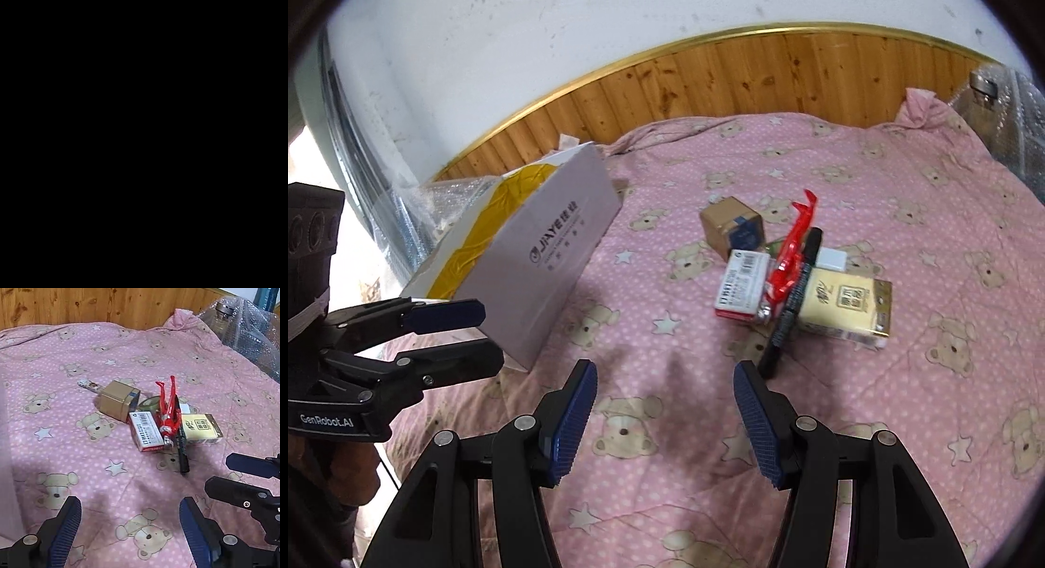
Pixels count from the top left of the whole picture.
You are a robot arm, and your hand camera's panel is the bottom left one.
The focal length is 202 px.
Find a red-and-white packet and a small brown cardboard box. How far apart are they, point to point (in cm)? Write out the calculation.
Red-and-white packet: at (147, 435), depth: about 30.7 cm
Small brown cardboard box: at (119, 401), depth: about 31.2 cm
Gap across the image: about 6.9 cm
Depth gap = 31.2 - 30.7 = 0.5 cm
Straight-line distance = sqrt(gap across the image^2 + depth gap^2) = sqrt(6.9^2 + 0.5^2) = 6.9 cm
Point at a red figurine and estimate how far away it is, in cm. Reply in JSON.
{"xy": [168, 409], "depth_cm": 31.4}
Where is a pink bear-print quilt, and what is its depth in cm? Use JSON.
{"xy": [130, 488], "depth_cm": 26.7}
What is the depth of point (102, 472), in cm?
27.6
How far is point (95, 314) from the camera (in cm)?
51.6
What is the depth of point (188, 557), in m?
0.22
